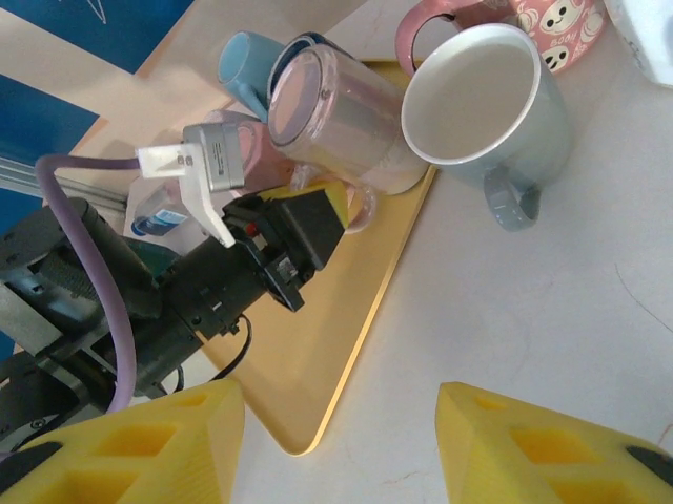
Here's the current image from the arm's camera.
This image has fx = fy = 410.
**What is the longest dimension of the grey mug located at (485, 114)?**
Approximately 11.2 cm.

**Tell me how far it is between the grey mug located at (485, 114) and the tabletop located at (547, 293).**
Approximately 12.5 cm.

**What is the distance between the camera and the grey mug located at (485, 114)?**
Approximately 22.8 cm.

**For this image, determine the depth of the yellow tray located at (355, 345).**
Approximately 35.6 cm.

